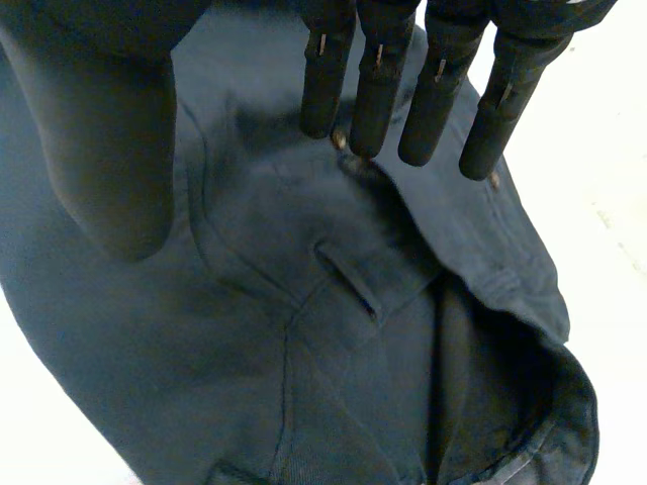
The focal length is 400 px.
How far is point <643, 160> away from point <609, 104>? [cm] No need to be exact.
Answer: roughly 9 centimetres
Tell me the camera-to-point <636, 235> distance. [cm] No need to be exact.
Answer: 53 centimetres, roughly.
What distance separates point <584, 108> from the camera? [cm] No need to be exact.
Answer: Approximately 58 centimetres.
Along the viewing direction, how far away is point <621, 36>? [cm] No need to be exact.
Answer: I'd say 54 centimetres.
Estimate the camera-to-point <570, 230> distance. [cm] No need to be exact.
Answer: Somewhere near 52 centimetres.
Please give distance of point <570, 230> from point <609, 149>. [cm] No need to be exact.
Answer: Around 14 centimetres, point to point.
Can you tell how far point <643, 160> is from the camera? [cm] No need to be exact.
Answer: The depth is 52 centimetres.
